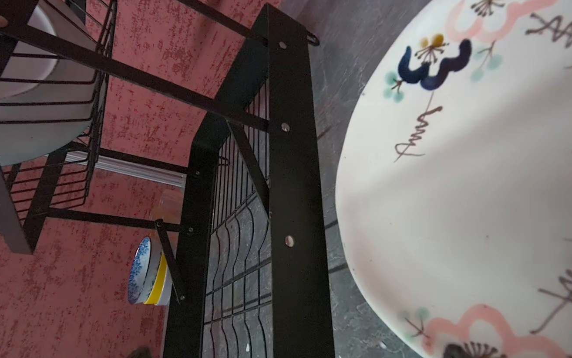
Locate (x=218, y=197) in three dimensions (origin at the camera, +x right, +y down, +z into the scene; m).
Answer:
(-0.108, 0.029, 0.477)

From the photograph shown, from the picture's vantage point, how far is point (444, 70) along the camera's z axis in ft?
0.597

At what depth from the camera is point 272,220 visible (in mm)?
206

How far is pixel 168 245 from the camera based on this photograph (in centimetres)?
42.0

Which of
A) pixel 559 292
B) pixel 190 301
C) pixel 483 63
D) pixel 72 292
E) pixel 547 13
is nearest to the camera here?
pixel 559 292

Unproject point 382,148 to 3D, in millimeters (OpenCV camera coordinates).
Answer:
(69, -19, 209)

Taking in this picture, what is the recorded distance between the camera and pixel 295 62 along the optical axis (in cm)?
30.1

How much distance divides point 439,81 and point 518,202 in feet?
0.274

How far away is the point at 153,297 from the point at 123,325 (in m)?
0.325

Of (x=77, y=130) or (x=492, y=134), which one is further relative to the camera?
(x=77, y=130)

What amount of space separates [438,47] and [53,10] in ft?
1.047

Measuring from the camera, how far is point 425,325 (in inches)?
5.81

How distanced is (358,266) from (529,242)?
0.091m

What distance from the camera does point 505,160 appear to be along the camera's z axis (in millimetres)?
143

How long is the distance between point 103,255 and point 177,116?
0.402 m

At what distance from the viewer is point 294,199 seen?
22.4 centimetres

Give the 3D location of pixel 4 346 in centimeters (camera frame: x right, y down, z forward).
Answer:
(-60.0, 33.5, 61.9)

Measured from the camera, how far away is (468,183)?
0.511 feet

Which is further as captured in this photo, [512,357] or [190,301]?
[190,301]

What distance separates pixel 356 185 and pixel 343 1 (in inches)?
8.39

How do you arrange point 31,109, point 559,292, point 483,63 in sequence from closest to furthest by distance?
point 559,292 < point 483,63 < point 31,109

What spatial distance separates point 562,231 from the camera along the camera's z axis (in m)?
0.117

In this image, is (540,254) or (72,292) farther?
(72,292)
